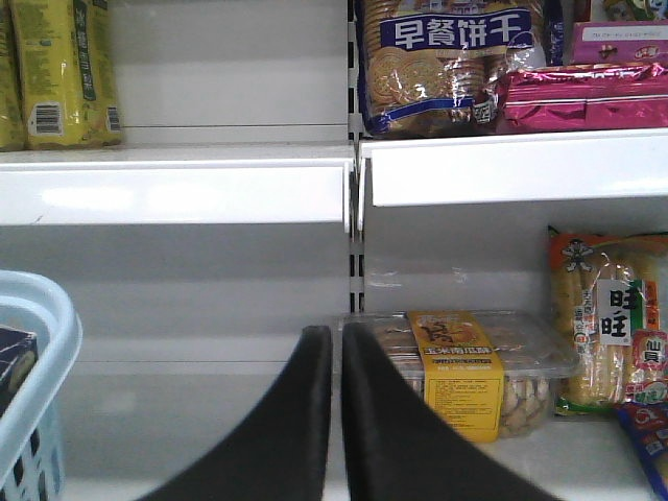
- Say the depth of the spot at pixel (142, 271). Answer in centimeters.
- 63.9 cm
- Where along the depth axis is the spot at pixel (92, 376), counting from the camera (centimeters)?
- 66.7 cm
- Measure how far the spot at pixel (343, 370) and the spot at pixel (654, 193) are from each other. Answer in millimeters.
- 210 mm
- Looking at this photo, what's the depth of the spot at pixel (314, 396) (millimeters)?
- 85 mm
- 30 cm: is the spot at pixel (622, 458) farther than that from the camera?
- yep
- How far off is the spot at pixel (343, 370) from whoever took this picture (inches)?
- 4.0 in
